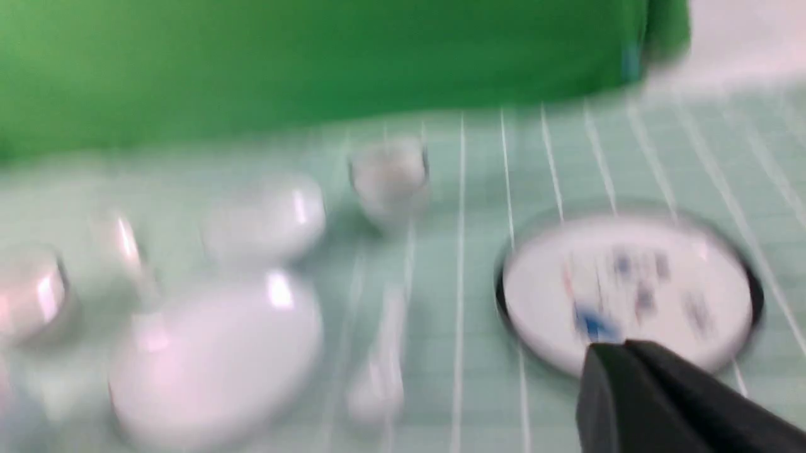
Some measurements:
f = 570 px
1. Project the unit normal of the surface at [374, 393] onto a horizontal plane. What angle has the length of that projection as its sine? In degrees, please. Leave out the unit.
2
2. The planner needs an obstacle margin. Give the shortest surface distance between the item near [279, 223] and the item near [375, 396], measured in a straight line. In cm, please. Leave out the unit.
10.2
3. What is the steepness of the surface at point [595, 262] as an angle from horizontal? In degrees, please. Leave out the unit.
0
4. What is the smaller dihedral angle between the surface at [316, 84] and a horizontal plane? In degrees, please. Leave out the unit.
85
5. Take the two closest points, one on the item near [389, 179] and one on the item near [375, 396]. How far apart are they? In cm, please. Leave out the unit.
8.0
